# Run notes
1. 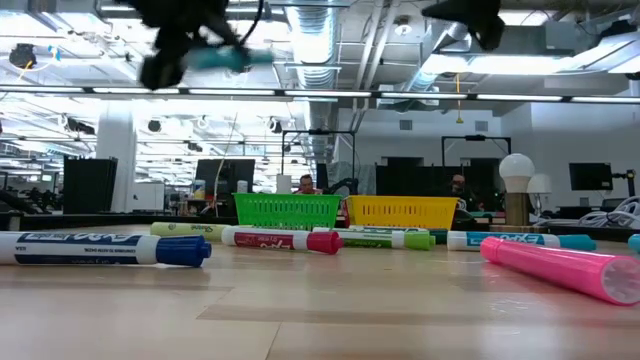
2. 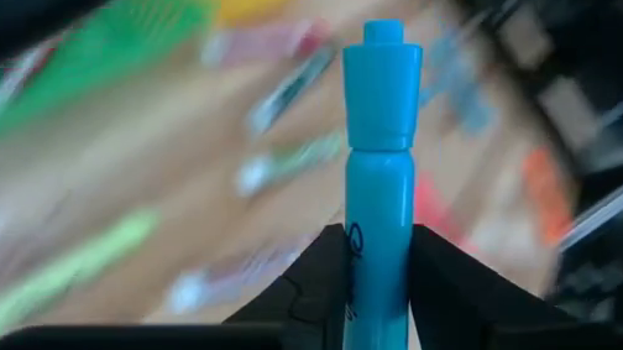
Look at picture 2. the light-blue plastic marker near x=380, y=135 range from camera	0.086 meters
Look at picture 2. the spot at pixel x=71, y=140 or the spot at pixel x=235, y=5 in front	the spot at pixel x=71, y=140
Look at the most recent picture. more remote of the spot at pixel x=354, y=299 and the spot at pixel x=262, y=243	the spot at pixel x=262, y=243
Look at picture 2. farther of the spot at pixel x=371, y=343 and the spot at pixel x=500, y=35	the spot at pixel x=500, y=35
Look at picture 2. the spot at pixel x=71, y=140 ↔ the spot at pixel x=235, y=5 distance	0.168 meters
